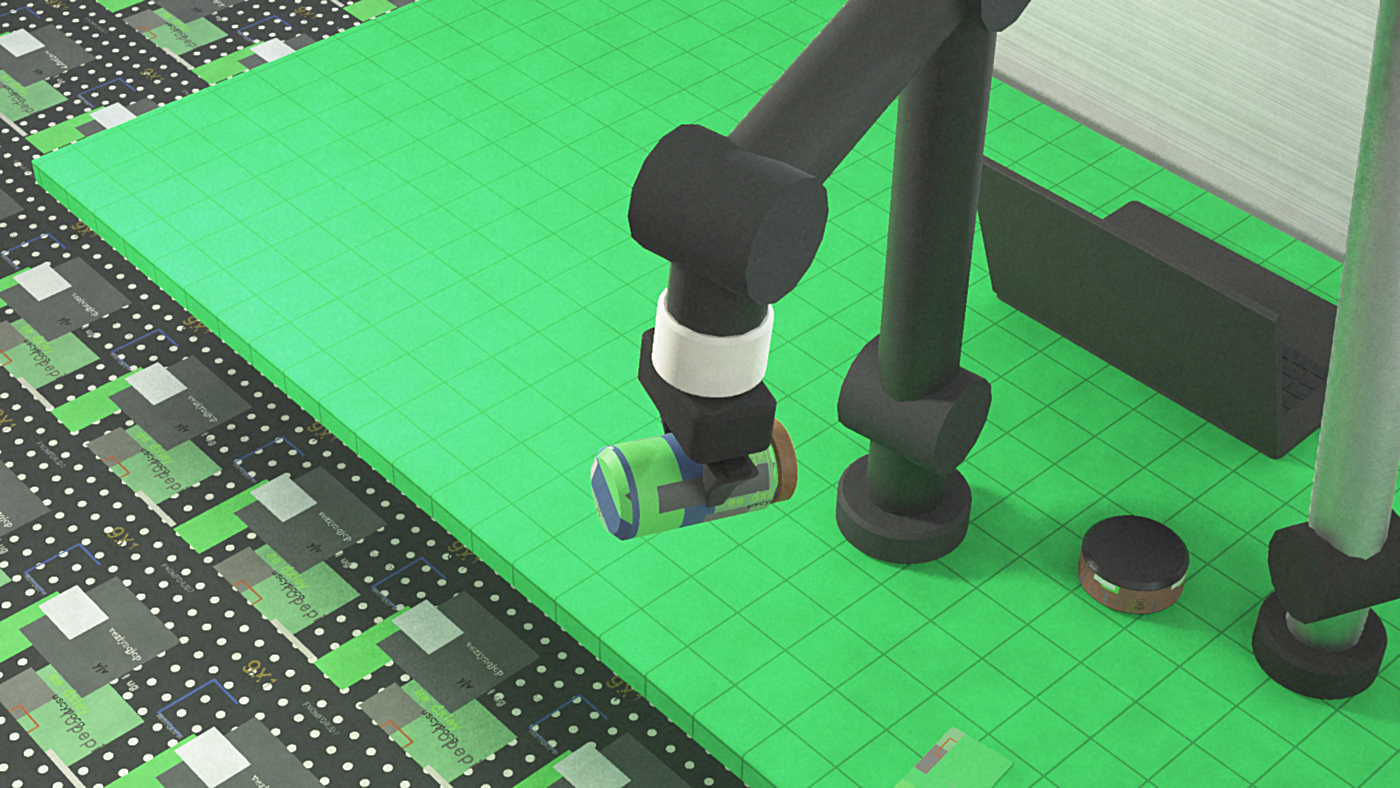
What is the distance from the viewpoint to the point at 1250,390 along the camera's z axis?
69.93 inches

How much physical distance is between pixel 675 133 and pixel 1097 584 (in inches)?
23.47

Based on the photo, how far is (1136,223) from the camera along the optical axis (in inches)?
81.67

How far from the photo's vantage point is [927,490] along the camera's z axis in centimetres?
170.8

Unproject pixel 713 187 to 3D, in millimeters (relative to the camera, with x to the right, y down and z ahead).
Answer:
(8, -122, 1264)

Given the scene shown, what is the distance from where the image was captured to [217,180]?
2.12 m

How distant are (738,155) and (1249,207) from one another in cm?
103.9

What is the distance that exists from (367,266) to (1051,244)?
64.1cm

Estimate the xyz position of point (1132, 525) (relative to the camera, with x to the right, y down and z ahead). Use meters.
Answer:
(0.347, 0.106, 1.718)

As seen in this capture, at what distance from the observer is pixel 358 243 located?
2046 millimetres

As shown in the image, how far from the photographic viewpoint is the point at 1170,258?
172.9cm

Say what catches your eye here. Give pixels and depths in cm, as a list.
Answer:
- can (1133, 564): 168.4 cm

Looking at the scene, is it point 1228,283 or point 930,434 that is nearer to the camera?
point 930,434

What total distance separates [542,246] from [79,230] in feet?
4.28

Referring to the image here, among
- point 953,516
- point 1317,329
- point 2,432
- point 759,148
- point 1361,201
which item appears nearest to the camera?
point 759,148

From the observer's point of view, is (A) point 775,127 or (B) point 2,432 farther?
(B) point 2,432

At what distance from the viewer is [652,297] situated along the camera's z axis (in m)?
1.99

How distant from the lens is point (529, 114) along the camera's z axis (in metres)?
2.22
